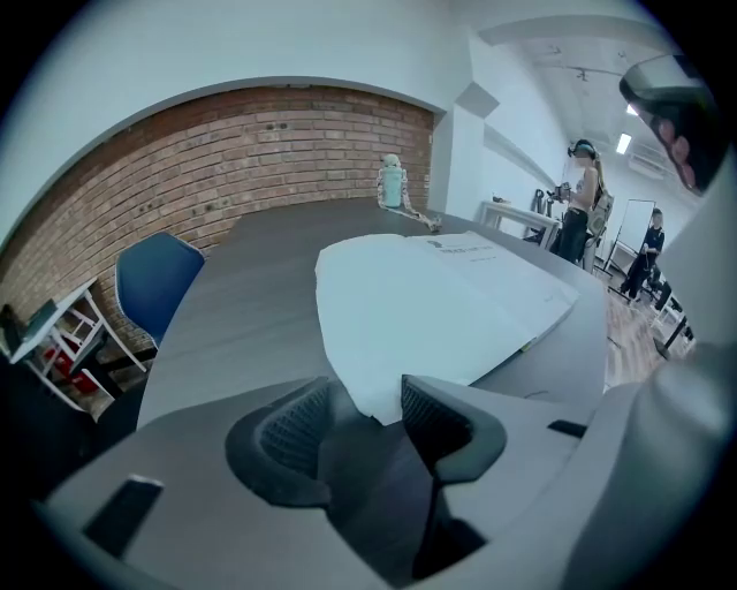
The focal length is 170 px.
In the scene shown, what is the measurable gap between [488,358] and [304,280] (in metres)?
0.235

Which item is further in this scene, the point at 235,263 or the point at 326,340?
the point at 235,263

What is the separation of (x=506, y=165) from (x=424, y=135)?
5.108 ft

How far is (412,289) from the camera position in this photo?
0.649 ft

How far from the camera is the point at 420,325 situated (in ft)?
0.511

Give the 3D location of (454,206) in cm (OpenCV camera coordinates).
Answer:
(75.9, -72.4, 132.1)

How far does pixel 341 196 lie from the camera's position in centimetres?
107.5

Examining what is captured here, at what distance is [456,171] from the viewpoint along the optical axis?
44.81 inches

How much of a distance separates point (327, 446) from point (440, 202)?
161.9 cm

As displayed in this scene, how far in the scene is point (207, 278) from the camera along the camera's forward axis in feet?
0.843

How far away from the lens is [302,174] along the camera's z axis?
0.890 meters

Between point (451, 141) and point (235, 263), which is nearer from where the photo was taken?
point (235, 263)

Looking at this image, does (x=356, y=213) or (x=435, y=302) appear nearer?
(x=435, y=302)

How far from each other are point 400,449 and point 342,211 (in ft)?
2.427

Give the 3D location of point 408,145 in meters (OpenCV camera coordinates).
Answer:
(0.320, -1.095, 1.072)

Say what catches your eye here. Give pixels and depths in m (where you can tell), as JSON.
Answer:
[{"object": "blue chair", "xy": [156, 277]}, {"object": "grey table", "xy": [242, 301], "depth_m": 0.203}, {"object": "book", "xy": [443, 301], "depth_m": 0.180}]

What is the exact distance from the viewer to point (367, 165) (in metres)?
1.037

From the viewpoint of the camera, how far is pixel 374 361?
5.15 inches
